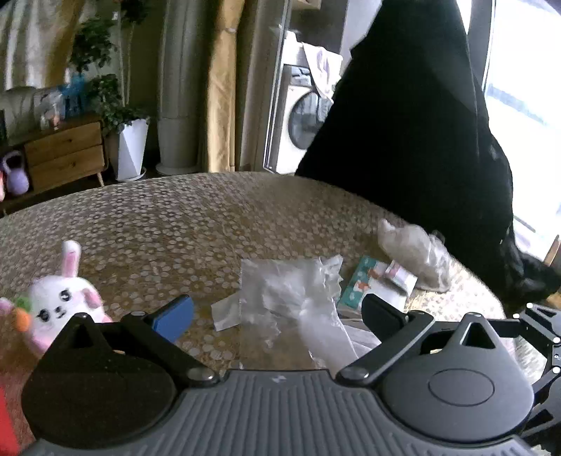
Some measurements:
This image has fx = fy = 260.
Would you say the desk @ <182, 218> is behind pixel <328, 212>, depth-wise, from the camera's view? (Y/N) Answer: N
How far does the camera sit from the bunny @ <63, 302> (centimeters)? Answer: Maybe 18.3 cm.
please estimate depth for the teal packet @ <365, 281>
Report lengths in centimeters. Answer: It's about 34.5 cm away.
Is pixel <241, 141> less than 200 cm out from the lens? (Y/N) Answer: Y
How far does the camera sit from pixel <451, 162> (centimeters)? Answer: 58.5 cm or so.
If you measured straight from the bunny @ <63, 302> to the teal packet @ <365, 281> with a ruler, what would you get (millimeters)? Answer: It's about 364 mm.
